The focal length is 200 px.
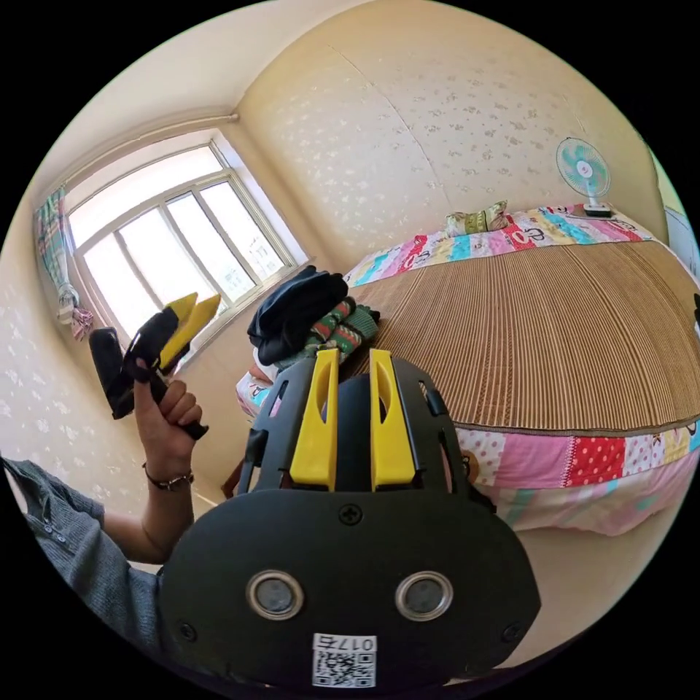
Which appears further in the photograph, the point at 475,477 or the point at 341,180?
the point at 341,180

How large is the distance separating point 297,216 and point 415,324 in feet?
7.12

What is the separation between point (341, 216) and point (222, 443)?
2.50 meters

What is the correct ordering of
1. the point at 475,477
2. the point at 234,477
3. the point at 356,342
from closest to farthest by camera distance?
the point at 475,477, the point at 356,342, the point at 234,477

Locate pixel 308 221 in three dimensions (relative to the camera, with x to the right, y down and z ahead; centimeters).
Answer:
(-50.5, -160.9, 208.5)

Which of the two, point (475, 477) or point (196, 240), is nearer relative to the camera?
point (475, 477)

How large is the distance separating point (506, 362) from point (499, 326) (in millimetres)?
149

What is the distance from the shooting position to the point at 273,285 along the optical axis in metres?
1.85

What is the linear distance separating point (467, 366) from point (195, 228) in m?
2.46

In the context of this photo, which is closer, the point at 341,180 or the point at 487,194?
the point at 487,194

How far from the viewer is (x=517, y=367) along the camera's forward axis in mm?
372

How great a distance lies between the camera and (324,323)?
65.2 cm

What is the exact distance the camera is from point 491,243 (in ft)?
3.08

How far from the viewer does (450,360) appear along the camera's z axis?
50.2 cm

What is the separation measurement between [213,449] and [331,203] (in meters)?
2.63

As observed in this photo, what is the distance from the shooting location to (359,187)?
155.5 cm

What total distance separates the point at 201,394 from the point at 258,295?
3.353 ft

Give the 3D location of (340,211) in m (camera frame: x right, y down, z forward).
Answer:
(-0.119, -1.538, 1.836)

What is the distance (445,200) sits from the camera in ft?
4.28

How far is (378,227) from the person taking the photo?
1.79m

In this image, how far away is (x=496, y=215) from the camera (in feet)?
3.34

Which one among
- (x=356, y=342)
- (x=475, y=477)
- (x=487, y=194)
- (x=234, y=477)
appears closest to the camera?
(x=475, y=477)

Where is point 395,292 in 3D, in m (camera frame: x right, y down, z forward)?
(0.225, -0.335, 1.002)
